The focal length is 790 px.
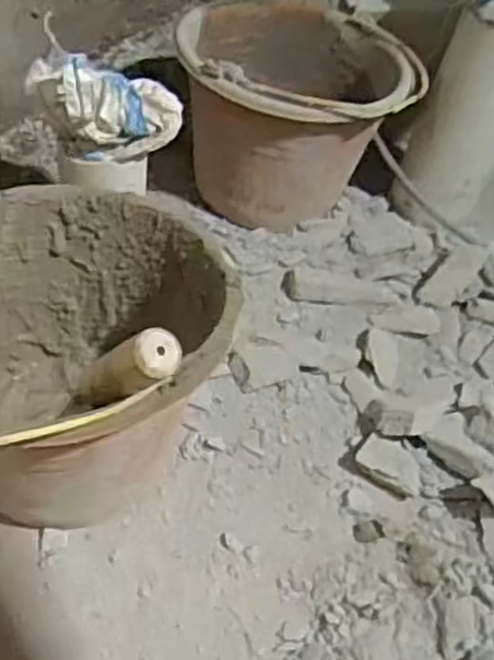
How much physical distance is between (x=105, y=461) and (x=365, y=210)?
1.988 ft

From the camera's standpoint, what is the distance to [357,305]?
93.4 centimetres

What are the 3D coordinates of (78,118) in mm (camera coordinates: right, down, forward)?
(-152, -189, 712)

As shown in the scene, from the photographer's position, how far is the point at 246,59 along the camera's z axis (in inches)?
42.97

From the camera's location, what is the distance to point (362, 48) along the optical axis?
41.52 inches

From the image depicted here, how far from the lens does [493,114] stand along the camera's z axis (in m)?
0.962

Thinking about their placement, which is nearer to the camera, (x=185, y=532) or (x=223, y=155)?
(x=185, y=532)

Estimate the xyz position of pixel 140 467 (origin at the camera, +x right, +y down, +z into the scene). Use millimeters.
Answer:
(-87, 112, 635)

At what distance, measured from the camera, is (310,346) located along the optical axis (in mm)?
852

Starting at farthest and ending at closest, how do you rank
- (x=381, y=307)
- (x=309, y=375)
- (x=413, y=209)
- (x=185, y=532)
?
(x=413, y=209) > (x=381, y=307) > (x=309, y=375) > (x=185, y=532)

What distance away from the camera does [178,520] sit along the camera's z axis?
687mm

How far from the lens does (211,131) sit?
3.129 ft

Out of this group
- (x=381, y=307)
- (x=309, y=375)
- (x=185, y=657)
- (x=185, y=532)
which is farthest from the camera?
(x=381, y=307)

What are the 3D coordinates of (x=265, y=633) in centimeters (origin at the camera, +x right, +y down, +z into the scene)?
(1.5, 24.4, 62.2)

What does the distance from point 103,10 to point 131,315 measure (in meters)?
0.633

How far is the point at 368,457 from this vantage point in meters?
0.745

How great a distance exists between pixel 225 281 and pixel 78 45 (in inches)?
25.78

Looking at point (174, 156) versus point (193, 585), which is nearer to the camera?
point (193, 585)

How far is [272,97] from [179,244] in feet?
0.902

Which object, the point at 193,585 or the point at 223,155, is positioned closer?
the point at 193,585

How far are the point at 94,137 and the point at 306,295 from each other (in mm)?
323

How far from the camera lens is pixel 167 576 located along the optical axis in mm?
644

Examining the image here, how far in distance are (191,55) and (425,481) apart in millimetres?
535
